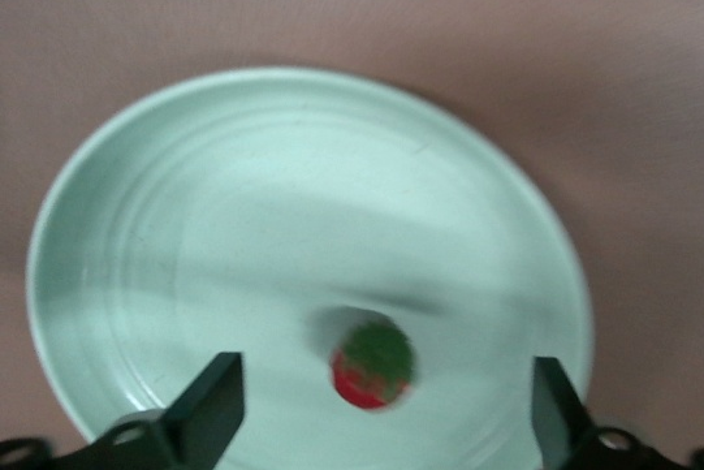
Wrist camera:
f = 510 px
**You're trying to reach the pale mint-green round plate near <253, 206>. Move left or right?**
Left

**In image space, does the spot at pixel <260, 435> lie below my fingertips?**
Yes

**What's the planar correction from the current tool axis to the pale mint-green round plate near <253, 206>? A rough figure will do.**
Left 2 in / up 2 in

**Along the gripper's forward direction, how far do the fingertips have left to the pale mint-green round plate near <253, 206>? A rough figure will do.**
1 in

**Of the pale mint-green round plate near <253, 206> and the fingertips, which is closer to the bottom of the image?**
The fingertips

